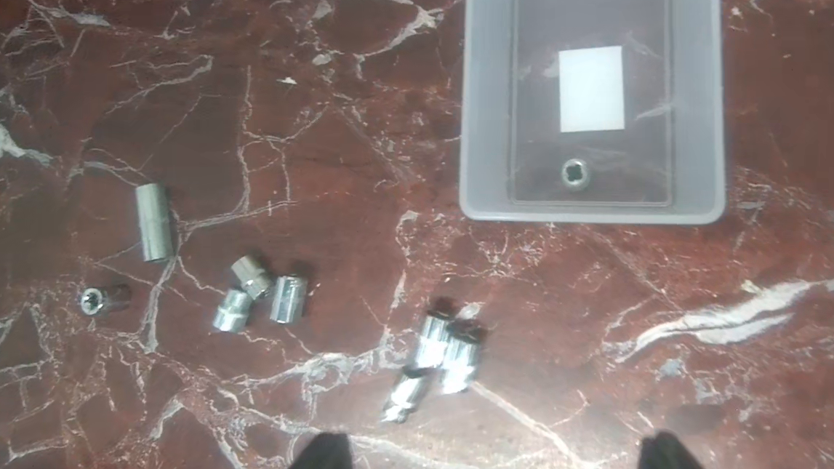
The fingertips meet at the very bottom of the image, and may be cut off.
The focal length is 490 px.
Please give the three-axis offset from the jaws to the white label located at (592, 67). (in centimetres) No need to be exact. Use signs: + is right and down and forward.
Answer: (6, -1, 22)
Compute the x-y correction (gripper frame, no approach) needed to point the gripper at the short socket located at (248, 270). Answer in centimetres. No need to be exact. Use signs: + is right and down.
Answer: (-15, 10)
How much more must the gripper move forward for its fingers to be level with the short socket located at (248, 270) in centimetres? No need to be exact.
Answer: 18
